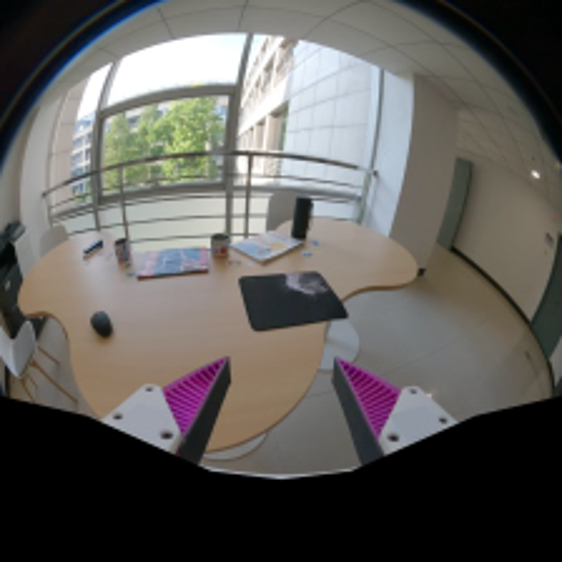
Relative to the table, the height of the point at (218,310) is 0.0 cm.
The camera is 41.6 cm above the table.
